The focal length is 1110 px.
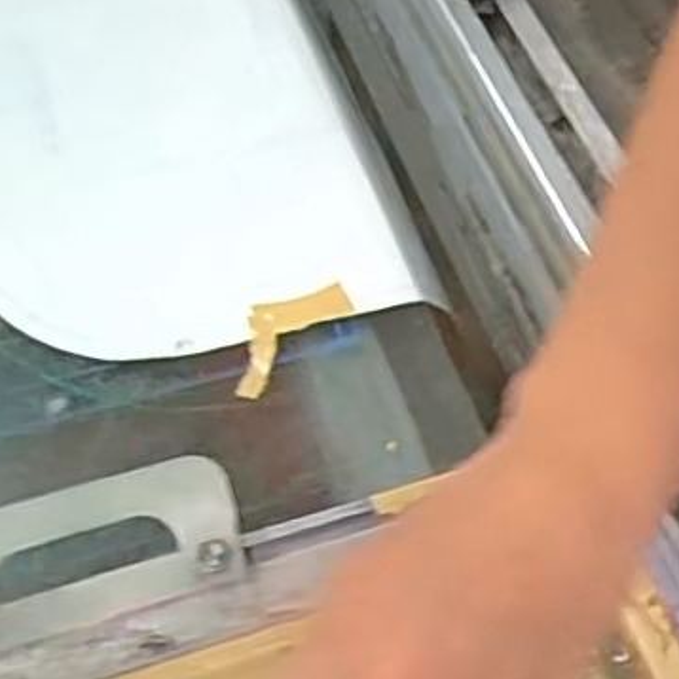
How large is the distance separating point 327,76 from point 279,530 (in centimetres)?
29.7

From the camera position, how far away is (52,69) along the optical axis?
0.631 meters

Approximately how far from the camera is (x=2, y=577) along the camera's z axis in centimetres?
42.8

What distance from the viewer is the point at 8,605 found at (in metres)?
0.435

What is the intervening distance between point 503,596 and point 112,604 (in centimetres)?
19.1

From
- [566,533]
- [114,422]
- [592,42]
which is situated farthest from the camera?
[592,42]

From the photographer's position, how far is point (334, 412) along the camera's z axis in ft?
1.733

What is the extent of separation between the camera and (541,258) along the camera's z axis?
57.1 centimetres

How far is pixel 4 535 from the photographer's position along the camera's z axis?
1.398 ft

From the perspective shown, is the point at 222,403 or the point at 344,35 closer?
the point at 222,403

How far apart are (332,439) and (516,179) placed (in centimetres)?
18.3

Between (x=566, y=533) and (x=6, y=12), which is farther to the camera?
(x=6, y=12)

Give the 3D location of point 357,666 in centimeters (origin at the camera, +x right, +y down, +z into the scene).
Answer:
(0.5, 8.7, 30.4)

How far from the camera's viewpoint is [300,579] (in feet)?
1.483

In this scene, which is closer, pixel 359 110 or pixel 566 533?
pixel 566 533

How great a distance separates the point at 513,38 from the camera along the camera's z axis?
0.646 meters

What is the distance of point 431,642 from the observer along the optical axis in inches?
11.86

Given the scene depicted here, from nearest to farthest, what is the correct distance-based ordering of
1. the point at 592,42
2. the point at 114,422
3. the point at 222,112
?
the point at 114,422
the point at 222,112
the point at 592,42

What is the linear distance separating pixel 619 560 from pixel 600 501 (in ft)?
0.056

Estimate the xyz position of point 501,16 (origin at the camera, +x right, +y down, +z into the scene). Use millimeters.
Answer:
(96, -191, 643)

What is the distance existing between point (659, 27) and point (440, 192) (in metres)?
1.221

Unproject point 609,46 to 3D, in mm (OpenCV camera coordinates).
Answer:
(410, -444, 1653)

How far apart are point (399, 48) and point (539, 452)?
0.394 metres
